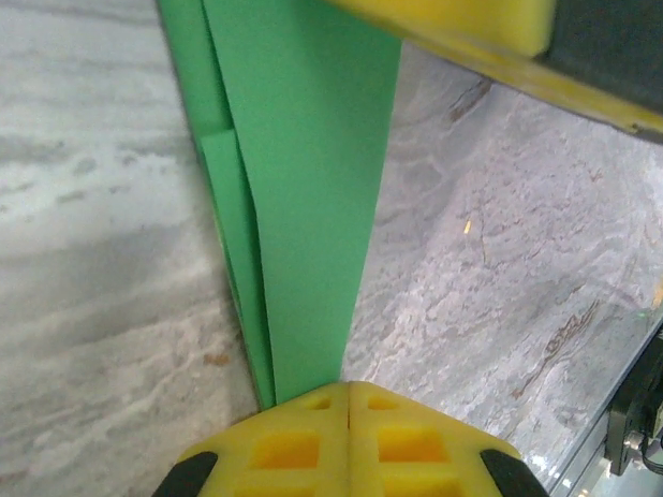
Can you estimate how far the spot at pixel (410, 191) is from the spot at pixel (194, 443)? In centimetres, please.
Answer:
6.6 centimetres
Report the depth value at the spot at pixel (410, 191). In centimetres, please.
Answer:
9.5 centimetres
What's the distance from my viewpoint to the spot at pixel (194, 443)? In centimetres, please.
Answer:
7.3 centimetres
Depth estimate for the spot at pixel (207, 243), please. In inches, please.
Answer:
2.6 inches
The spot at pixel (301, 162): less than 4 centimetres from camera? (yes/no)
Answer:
no
